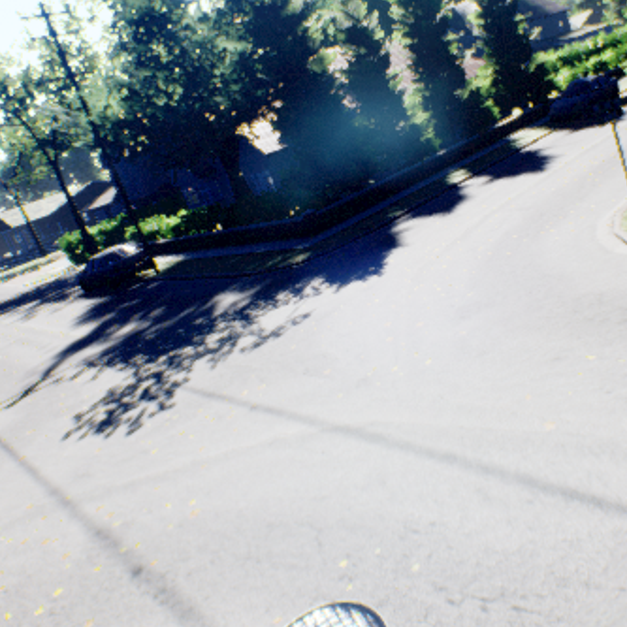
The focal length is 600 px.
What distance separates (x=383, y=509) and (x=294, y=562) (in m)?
0.98

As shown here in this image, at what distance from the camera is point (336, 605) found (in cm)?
566

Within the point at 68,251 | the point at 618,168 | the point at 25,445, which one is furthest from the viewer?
the point at 68,251

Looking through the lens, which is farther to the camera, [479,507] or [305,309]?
[305,309]

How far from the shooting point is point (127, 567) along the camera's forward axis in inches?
298

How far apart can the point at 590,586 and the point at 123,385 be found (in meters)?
11.3

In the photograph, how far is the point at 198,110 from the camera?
2388 centimetres

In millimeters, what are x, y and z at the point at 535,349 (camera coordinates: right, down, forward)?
(3076, 465, 8184)

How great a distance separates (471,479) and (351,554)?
1.38 metres

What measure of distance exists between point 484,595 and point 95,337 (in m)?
17.1

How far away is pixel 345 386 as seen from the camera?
9.55 m

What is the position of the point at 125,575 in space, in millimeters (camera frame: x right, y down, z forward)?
(-1980, 2747, 7447)

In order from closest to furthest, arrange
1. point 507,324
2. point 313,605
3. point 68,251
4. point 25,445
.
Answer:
point 313,605
point 507,324
point 25,445
point 68,251

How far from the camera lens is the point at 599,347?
24.8 ft

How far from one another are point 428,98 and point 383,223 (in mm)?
11519

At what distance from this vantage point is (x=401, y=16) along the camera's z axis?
27.3 m

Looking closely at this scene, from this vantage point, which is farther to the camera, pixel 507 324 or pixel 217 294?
pixel 217 294

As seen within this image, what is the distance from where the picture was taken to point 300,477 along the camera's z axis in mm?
7747

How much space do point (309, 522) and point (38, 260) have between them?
240ft

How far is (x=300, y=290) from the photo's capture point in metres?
15.9

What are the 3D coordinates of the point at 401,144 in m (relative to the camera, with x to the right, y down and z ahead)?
(4.01, -7.72, 26.15)

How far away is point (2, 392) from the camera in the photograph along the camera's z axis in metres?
17.9

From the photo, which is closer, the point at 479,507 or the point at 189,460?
the point at 479,507
